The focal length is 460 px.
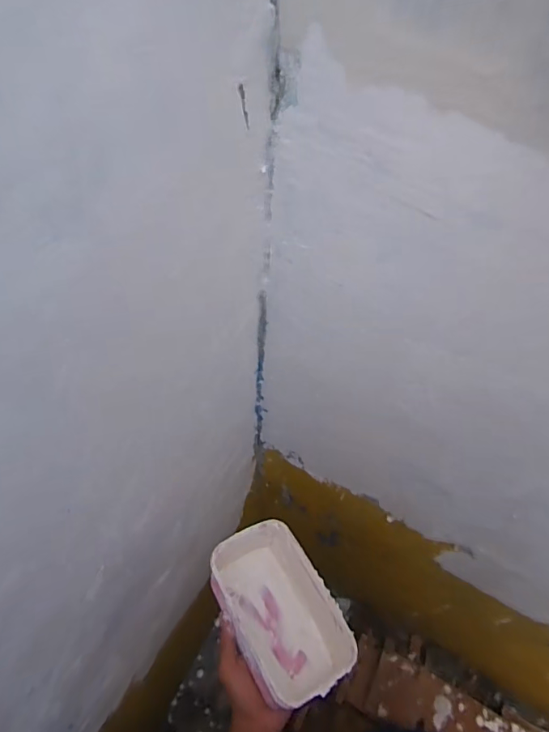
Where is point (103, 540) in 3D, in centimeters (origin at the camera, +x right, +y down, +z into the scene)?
(-18.5, 18.9, 50.2)

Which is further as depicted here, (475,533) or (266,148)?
(475,533)

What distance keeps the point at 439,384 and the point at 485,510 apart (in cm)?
29.3

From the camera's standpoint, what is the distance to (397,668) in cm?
135.2

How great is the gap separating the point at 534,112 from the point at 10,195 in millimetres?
359

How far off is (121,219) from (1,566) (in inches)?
11.05

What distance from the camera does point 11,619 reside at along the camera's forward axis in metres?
0.401

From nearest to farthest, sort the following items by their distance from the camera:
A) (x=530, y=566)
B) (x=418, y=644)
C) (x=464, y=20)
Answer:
(x=464, y=20), (x=530, y=566), (x=418, y=644)

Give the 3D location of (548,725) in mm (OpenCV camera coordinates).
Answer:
(812, 1066, 1375)

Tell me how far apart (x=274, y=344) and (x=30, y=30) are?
53.6 cm

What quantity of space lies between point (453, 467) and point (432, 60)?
1.815ft

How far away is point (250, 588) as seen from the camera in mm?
610

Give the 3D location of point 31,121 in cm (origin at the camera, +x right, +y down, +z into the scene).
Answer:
(-12.1, -12.2, 23.2)

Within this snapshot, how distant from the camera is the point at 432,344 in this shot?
0.556 meters

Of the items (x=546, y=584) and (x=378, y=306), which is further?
(x=546, y=584)

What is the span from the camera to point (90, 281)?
31.9 centimetres

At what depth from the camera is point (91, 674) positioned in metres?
0.658

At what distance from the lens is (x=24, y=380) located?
300 mm

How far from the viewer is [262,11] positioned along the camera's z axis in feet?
1.196

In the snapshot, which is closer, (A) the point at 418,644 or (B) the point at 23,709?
(B) the point at 23,709

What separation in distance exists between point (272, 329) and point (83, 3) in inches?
19.39

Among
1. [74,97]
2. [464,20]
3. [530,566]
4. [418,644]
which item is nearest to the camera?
[74,97]

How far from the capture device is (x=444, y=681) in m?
1.373
